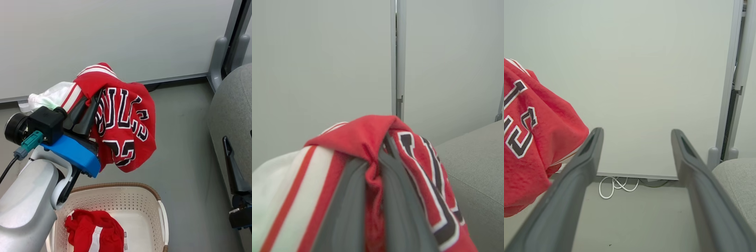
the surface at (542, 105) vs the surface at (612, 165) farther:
The surface at (612, 165).
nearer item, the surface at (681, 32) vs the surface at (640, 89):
The surface at (681, 32).
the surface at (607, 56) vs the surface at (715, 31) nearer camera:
The surface at (715, 31).
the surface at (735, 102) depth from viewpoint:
25.3 inches.
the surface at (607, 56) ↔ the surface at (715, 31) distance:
15.6 inches.
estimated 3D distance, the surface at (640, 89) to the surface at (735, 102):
14.7 inches.
